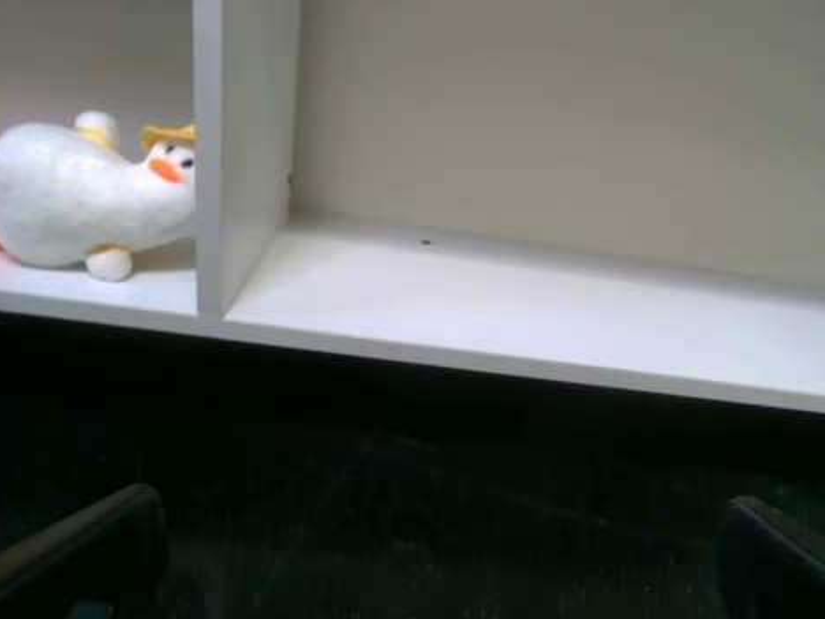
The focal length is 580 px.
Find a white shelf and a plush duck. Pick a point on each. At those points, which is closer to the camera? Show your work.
White shelf: pixel (586, 318), depth ≈ 37.3 cm
Plush duck: pixel (76, 196), depth ≈ 29.1 cm
Compare the depths: 29.1 < 37.3
Closer: plush duck
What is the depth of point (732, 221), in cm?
48.7
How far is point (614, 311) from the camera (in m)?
0.390
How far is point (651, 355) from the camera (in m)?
0.342
